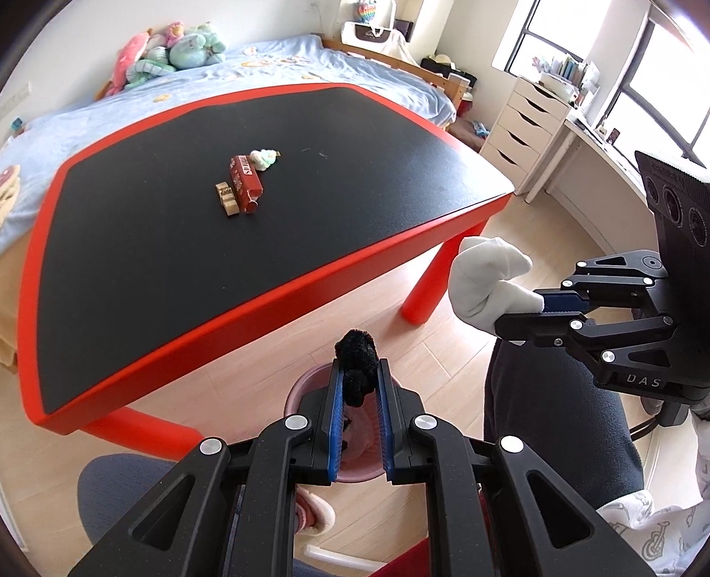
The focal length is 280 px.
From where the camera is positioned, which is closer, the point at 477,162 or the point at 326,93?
the point at 477,162

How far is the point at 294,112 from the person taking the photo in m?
0.40

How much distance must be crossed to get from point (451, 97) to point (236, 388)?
1.21 meters

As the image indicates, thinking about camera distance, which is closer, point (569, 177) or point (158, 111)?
point (158, 111)

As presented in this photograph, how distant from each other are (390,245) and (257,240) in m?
0.12

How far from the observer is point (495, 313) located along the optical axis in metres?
0.14

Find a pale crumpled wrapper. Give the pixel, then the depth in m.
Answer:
[262,159], 0.276 m

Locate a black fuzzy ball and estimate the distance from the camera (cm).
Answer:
(357, 364), 11.1 cm

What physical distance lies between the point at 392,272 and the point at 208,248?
687 mm

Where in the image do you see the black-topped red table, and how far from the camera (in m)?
(177, 248), 0.208 m

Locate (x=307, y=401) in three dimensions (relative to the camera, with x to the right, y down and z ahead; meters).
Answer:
(-0.017, 0.040, 0.092)

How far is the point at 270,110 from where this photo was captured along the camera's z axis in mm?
399

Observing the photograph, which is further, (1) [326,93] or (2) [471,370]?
(2) [471,370]

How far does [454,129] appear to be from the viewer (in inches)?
63.74

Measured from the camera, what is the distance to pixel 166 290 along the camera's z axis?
18.5 centimetres

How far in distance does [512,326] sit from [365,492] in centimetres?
56.2

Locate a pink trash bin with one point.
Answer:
(308, 388)

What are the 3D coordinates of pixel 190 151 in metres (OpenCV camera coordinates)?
(-0.222, -0.187, 0.296)

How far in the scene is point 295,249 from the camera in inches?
9.07

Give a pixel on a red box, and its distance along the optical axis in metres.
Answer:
(244, 183), 0.248 metres

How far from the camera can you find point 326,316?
73.1 centimetres

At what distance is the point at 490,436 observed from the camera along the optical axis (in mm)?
289
